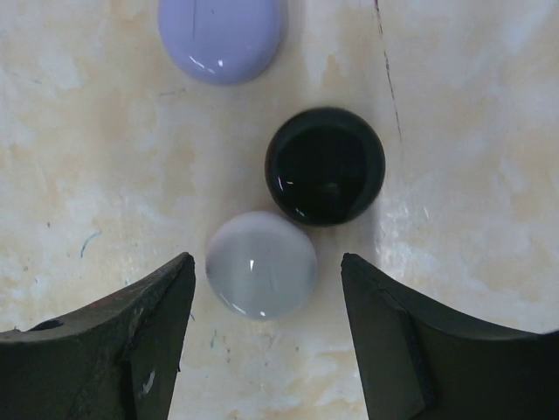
> Please report how much more distance separates the camera from point [290, 334] than from the round white charging case at [260, 264].
[A] 3.5 cm [B] 2.3 cm [C] 5.1 cm
B
> Need depth of the purple case at [222, 39] from the camera.
[A] 13.2 cm [B] 2.9 cm [C] 4.8 cm [D] 8.0 cm
A
> Which would the camera see as farther away: point [13, 115] or the black case at [325, 166]?
[A] the black case at [325, 166] [B] point [13, 115]
B
> Point [451, 201] — depth?
[A] 27.3 cm [B] 15.0 cm
B
> Tell me how far into the scene point [334, 182] sits, measured from the camera.
[A] 27.3 cm [B] 13.5 cm
B
> Quick one: depth of point [409, 230]?
[A] 2.4 cm [B] 8.3 cm [C] 4.5 cm [D] 15.4 cm
D
> camera to point [75, 217] distance pls
[A] 8.0 cm [B] 17.0 cm [C] 1.8 cm [D] 3.8 cm
B
